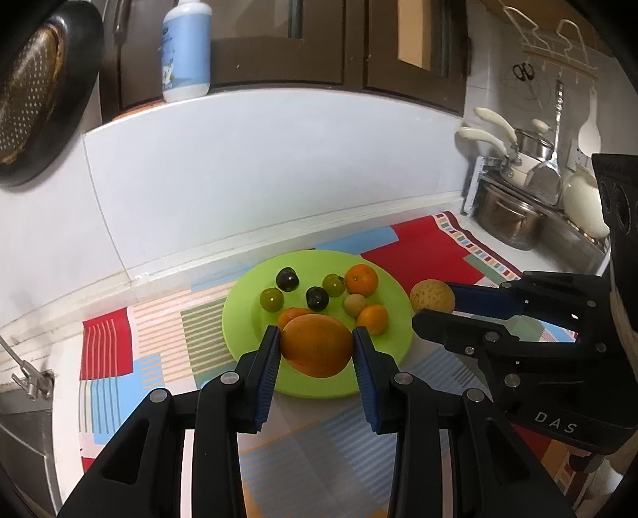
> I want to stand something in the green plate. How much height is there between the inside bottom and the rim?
1.4 cm
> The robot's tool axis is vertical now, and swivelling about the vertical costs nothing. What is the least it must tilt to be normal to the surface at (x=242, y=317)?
14 degrees
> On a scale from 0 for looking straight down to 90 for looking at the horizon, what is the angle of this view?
53 degrees
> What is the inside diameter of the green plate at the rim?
19.3 cm
